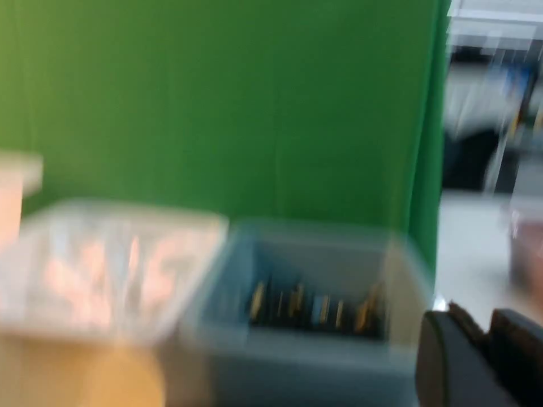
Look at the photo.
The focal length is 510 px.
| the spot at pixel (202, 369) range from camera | 425 millimeters |
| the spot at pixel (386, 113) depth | 610 millimeters |
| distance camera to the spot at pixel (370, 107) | 609 millimeters |
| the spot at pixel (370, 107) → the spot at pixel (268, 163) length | 142 millimeters |
